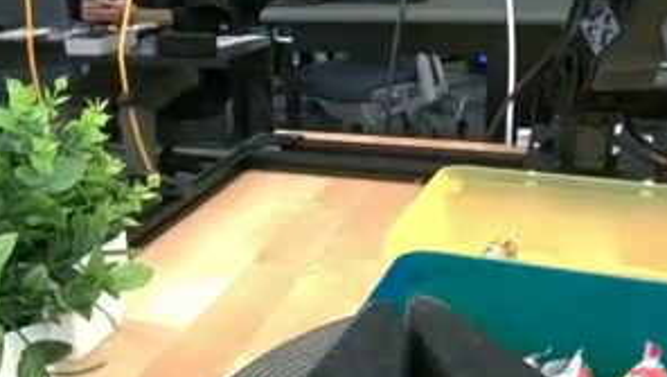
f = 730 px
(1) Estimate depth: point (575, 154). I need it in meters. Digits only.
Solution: 0.728
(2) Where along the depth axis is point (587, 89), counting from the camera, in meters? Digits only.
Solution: 0.691
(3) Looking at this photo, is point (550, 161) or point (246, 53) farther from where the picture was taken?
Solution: point (246, 53)
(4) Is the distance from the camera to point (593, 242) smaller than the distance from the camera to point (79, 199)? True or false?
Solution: false
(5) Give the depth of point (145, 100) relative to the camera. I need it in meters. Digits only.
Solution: 2.185
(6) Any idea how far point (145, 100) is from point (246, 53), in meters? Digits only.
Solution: 0.385
